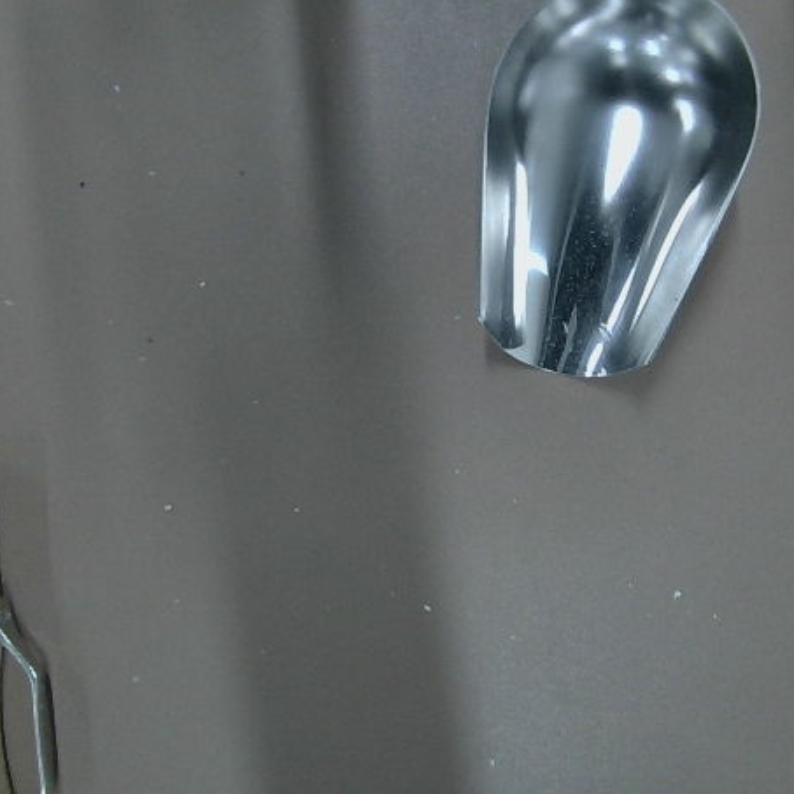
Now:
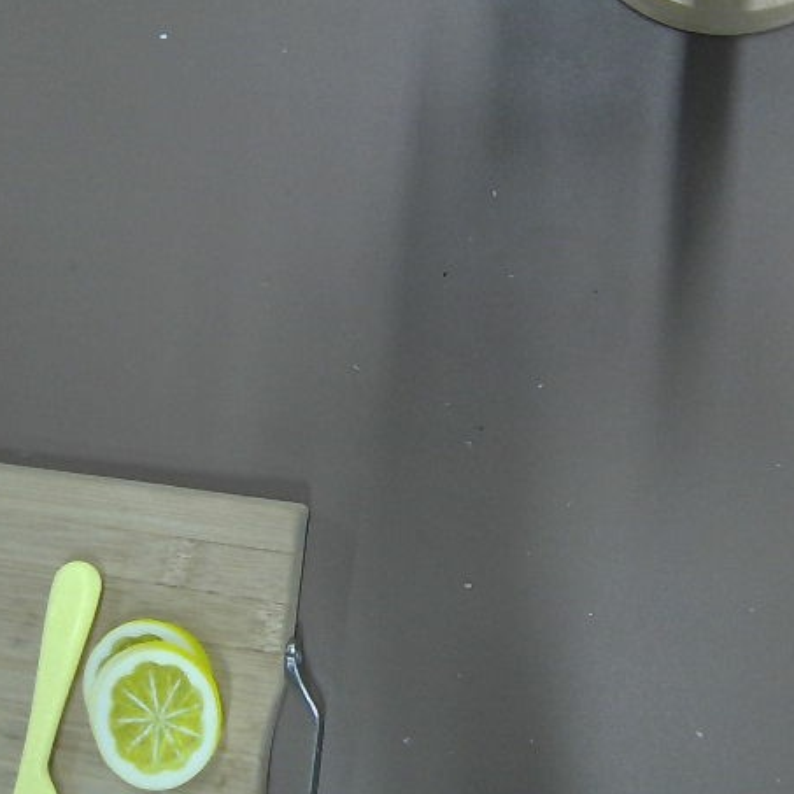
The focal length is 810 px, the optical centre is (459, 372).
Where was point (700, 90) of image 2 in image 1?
out of view
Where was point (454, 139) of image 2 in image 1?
[65, 37]
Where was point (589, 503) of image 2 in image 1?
[276, 396]
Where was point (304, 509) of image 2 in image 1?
out of view
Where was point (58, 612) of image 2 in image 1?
out of view
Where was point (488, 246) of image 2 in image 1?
[121, 145]
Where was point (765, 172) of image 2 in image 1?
[391, 12]
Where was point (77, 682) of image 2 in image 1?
out of view
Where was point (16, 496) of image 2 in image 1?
out of view
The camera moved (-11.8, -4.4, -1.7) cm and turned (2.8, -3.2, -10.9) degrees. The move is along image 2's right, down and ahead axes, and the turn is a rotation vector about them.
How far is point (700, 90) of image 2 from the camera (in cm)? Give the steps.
Match in image 1: out of view, so can't triangulate
Depth ≈ 36.5 cm
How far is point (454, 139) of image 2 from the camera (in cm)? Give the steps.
Match in image 1: (65, 37)
Lens distortion: small
Without the rotation = (65, 37) rotated by (-2.8, 3.2, 10.9) degrees = (190, 28)
Shift in x = 190 − 454 = -264 px
Pixels from centre = 190 − 459 = -269 px
Depth = (focal length × move right − pixels from centre × move ahead) / shift = (810 × (-11.8) − (-269) × (-1.7)) / (-264) = (-9558 − 457.3) / (-264) = -10015.3 / (-264) = 37.9 cm
